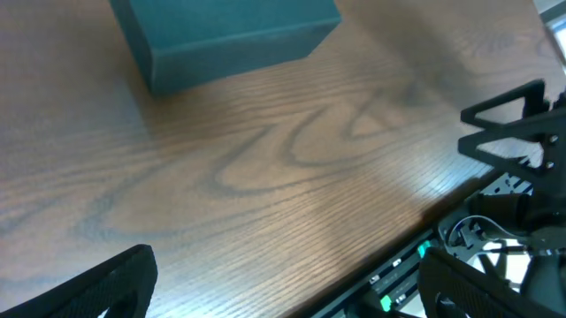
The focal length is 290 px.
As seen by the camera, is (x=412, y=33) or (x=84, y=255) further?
(x=412, y=33)

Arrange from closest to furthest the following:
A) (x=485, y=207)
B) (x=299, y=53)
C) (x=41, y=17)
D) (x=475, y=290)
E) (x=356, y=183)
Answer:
(x=475, y=290) → (x=41, y=17) → (x=299, y=53) → (x=356, y=183) → (x=485, y=207)

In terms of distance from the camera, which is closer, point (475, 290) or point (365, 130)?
point (475, 290)

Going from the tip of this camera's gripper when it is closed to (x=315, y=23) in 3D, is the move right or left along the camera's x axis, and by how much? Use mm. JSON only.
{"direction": "right", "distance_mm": 32}

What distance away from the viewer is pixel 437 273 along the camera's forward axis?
84 millimetres

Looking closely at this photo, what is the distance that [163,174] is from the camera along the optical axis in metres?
0.28

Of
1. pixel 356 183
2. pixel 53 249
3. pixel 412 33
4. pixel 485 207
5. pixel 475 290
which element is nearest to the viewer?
pixel 475 290

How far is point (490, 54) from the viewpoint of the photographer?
22.83 inches

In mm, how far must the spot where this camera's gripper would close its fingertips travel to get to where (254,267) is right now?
227

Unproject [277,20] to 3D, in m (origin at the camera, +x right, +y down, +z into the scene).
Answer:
(-0.007, -0.130, 0.270)

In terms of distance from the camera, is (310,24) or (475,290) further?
(310,24)

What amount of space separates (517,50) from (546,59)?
4.93 inches

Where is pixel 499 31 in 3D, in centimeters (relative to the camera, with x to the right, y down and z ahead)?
(46.2, -27.6, 61.3)

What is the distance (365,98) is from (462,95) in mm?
228

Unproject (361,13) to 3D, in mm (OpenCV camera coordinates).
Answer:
(118, -225, 442)

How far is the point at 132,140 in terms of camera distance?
0.28 metres

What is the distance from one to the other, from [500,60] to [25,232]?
2.630 ft

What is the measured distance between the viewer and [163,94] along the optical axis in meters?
0.30

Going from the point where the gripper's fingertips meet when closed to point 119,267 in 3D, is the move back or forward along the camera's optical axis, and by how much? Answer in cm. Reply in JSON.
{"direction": "back", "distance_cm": 1.9}

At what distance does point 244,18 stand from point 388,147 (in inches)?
10.61

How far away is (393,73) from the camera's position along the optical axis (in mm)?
447

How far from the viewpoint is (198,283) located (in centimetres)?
27.9

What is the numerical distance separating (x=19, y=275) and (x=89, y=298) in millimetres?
239

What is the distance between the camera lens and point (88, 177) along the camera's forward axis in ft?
0.84

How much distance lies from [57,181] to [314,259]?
26.7cm

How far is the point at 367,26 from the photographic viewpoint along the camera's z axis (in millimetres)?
442

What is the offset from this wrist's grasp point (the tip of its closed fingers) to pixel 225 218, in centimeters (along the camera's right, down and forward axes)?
(-6.2, 2.9, 20.6)
